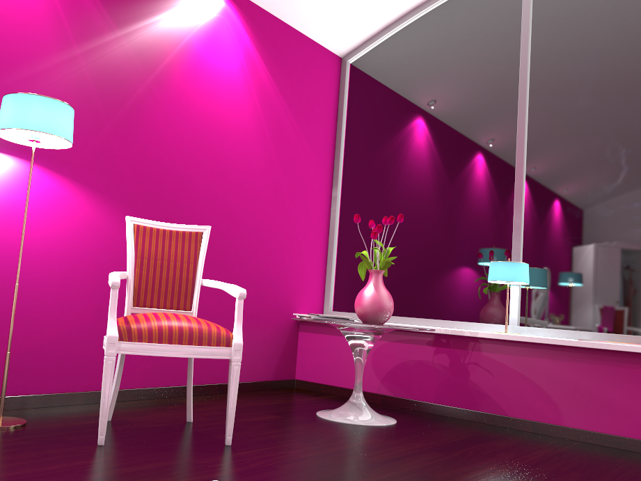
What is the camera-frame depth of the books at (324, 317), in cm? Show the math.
Edges: (296, 317), (349, 318)
Physical size across the view: about 28.7 cm
Size in the image = sqrt((349 - 296)^2 + (318 - 317)^2) = 53 px
Focal length: about 620 px
Distance from the camera = focal length * physical size / size in the image = 620 * 28.7 / 53 = 335.7 cm
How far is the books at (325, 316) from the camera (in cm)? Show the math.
Edges: (293, 315), (349, 317)
Physical size across the view: about 30.4 cm
Size in the image = sqrt((349 - 293)^2 + (317 - 315)^2) = 56 px
Distance from the camera = focal length * physical size / size in the image = 620 * 30.4 / 56 = 336.6 cm
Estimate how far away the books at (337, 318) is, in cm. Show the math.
Edges: (308, 314), (358, 320)
Physical size across the view: about 26.7 cm
Size in the image = sqrt((358 - 308)^2 + (320 - 314)^2) = 50 px
Distance from the camera = focal length * physical size / size in the image = 620 * 26.7 / 50 = 331.1 cm
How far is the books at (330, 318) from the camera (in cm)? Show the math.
Edges: (300, 318), (349, 320)
Physical size across the view: about 26.2 cm
Size in the image = sqrt((349 - 300)^2 + (320 - 318)^2) = 49 px
Distance from the camera = focal length * physical size / size in the image = 620 * 26.2 / 49 = 331.5 cm
